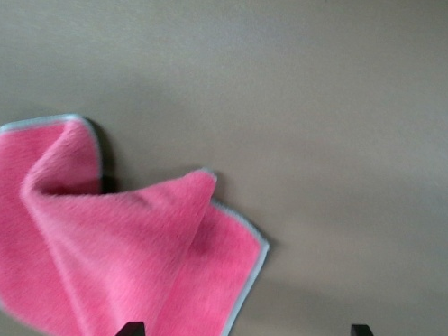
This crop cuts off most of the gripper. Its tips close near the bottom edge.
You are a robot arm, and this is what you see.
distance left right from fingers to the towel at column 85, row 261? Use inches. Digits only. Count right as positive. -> -4
